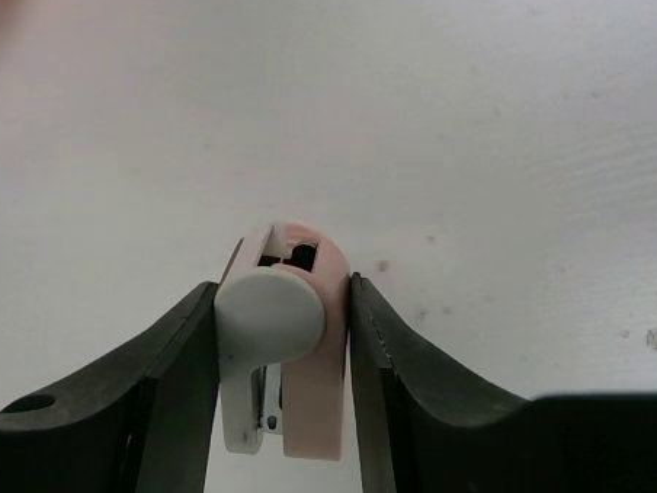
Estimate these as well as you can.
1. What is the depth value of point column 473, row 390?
Approx. 3.1 inches.
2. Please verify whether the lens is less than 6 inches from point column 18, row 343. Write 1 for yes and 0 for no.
0
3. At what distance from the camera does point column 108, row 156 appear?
Approx. 11.6 inches.
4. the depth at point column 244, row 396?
Approx. 5.7 inches.
